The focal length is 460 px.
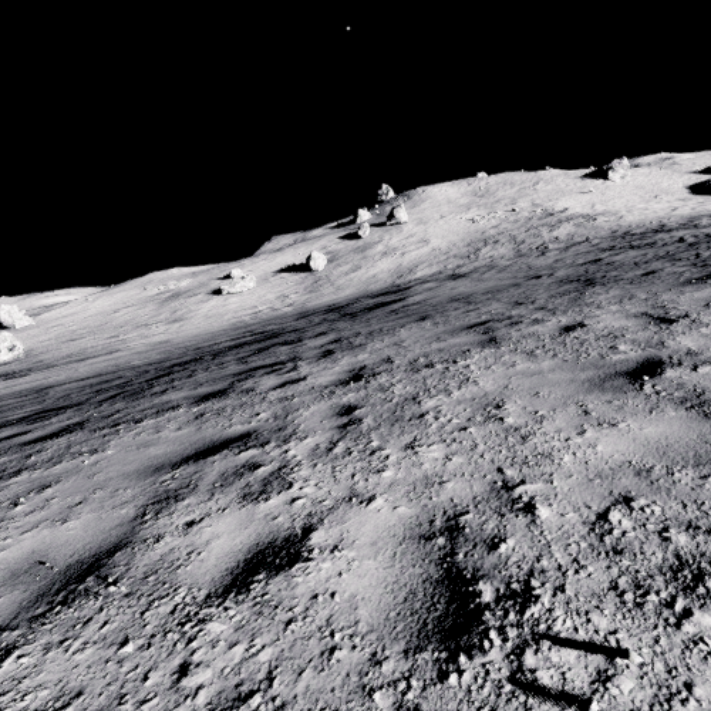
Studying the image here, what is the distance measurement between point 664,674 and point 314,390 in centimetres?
452

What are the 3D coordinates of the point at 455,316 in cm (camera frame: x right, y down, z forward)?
(217, -83, 1031)

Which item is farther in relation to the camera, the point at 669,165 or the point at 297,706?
the point at 669,165

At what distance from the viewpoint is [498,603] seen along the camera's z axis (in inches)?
78.1

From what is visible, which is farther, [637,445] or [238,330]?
[238,330]

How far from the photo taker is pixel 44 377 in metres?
18.7

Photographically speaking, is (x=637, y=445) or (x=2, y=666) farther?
(x=637, y=445)

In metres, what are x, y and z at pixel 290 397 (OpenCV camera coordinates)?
(-0.83, 0.54, 5.63)

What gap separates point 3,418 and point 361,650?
29.8ft

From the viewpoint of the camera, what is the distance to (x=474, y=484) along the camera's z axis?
2.95 meters

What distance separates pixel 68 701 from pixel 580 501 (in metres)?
2.68

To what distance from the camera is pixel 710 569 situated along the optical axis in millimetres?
2037

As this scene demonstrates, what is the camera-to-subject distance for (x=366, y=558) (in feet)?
7.81

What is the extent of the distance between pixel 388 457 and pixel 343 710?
6.52 ft

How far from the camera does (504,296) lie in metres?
12.6

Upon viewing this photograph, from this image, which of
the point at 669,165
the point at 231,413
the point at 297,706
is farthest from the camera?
the point at 669,165

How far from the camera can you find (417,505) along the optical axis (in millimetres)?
2801

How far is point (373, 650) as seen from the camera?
1.82 m

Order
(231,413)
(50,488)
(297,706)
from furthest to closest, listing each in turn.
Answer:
1. (231,413)
2. (50,488)
3. (297,706)

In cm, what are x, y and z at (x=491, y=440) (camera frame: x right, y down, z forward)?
(102, 65, 352)

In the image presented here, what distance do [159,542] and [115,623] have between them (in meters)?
0.65

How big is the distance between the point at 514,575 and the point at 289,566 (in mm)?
1134

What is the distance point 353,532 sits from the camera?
261cm
